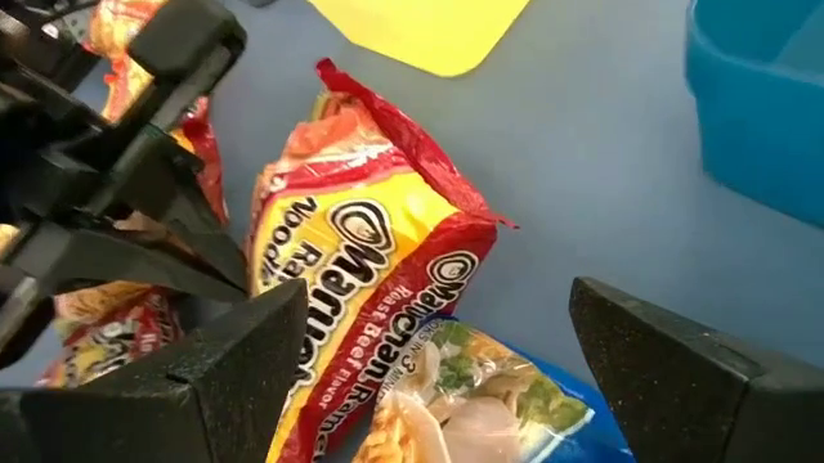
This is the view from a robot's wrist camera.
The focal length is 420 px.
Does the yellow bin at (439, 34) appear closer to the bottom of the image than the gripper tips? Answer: no
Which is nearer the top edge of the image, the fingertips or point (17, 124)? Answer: point (17, 124)
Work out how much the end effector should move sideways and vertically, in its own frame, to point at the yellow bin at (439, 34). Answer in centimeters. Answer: right: 0.3 centimeters / up: 7.4 centimeters
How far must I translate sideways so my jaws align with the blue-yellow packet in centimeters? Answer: right: 0.8 centimeters
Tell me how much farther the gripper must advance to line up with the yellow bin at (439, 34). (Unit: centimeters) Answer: 14.0 centimeters
